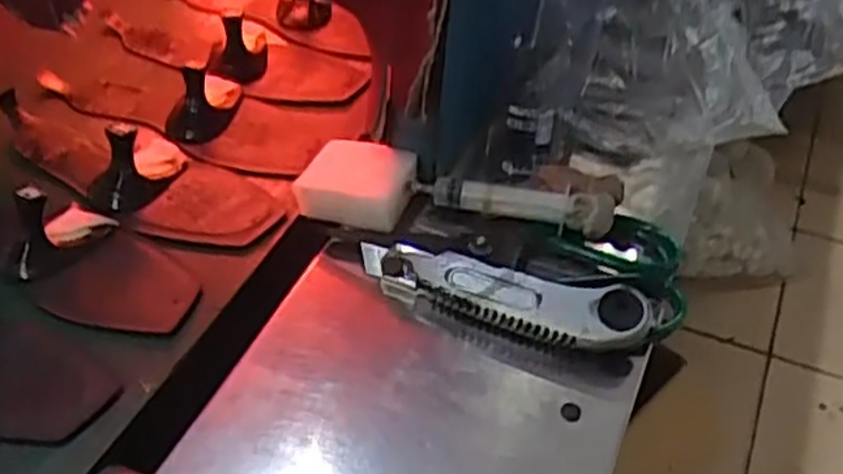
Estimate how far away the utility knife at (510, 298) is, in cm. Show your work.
Opposite edges: (365, 272), (661, 326)
True span across the view ≈ 16.6 cm
Apparent span = √((661 − 365)² + (326 − 272)²) = 301 px
Focal length ≈ 840 px
Depth = focal length × true span ÷ apparent span = 840 × 16.6 ÷ 301 = 46.3 cm
